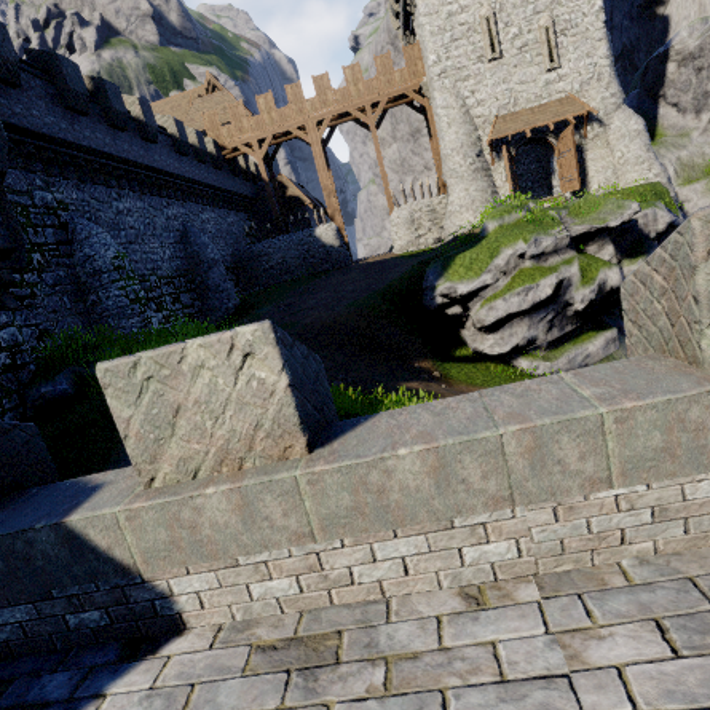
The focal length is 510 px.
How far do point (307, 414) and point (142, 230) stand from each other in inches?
940

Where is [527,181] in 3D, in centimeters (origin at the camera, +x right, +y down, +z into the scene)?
(1295, -1288, 3967)

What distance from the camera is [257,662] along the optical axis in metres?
3.16

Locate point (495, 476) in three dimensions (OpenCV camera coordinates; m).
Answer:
(0.89, 0.78, 3.20)

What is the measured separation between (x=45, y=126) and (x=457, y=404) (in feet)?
67.2

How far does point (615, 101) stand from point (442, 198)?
36.0 ft

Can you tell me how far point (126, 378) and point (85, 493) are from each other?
1.19 m

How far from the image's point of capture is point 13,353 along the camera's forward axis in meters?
11.3

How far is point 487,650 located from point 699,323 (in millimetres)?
2367

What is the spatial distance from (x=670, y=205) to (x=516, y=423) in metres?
31.0

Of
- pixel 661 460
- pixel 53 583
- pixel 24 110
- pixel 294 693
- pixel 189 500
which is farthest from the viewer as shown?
pixel 24 110

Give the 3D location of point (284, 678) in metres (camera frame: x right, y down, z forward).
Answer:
(-0.43, 1.97, 2.95)

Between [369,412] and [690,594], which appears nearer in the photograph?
[690,594]

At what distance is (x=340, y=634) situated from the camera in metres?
3.24

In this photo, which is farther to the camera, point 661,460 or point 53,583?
point 53,583

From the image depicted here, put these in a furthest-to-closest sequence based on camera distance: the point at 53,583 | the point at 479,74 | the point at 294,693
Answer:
1. the point at 479,74
2. the point at 53,583
3. the point at 294,693

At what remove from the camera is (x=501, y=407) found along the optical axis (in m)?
3.53

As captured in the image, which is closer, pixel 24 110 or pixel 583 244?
pixel 24 110

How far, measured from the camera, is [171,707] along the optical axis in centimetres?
295

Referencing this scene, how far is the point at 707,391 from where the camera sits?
298 centimetres

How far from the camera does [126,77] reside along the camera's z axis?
82.7m

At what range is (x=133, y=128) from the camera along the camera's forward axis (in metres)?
25.2

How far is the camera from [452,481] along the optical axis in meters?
3.23
